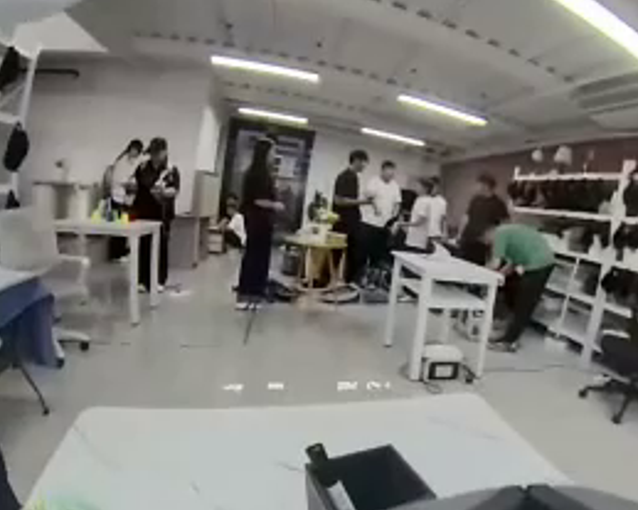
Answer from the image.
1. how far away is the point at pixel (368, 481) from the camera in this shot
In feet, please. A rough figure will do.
~1 foot
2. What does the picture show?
A bright workshop-like room where several people stand around tables and shelves, seen from behind a white table with a dark open container on it.
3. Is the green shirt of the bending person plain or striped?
Plain
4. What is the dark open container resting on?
The white table in front
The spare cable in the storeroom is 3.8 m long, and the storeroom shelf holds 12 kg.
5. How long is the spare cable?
The spare cable is 3.8 m long.
